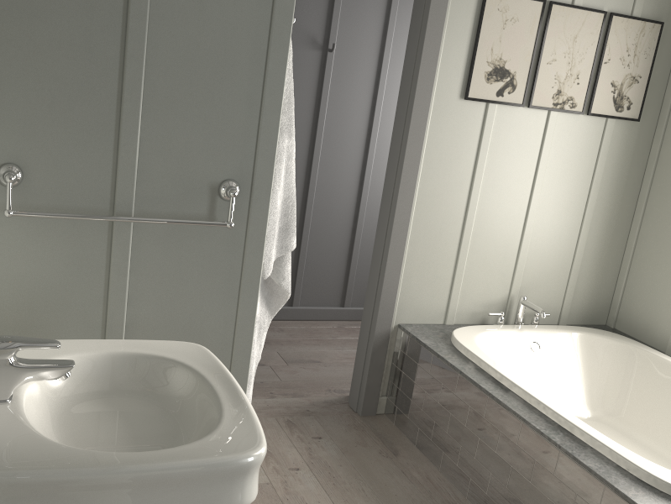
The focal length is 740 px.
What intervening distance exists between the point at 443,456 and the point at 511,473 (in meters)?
0.44

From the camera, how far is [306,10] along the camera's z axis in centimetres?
428

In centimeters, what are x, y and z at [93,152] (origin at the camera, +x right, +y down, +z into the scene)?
(-59, -24, 179)

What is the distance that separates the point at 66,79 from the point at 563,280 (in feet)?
9.27

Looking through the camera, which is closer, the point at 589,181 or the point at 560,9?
the point at 560,9

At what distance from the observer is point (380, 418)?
356 centimetres

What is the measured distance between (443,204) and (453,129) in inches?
13.3

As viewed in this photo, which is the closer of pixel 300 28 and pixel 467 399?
pixel 467 399

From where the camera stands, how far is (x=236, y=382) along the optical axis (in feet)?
5.08

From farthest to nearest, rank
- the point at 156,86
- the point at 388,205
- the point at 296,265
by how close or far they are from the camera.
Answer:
1. the point at 296,265
2. the point at 388,205
3. the point at 156,86

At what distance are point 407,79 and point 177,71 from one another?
5.33ft

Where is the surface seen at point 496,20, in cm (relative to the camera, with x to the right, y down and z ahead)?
(69, -99, 328)

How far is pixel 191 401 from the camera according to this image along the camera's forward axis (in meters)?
1.54

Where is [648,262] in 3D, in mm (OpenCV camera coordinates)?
(1548, 54, 3819)

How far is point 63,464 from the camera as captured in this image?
1.15 meters

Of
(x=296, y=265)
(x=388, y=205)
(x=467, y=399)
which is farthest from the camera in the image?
(x=296, y=265)

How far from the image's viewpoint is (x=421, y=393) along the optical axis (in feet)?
10.9

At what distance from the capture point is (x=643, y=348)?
3.61 m

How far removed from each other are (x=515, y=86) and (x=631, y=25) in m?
0.65

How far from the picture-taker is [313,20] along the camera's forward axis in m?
4.32

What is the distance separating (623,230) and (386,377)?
56.9 inches

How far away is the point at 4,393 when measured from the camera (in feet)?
4.30

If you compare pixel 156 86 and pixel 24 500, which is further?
pixel 156 86
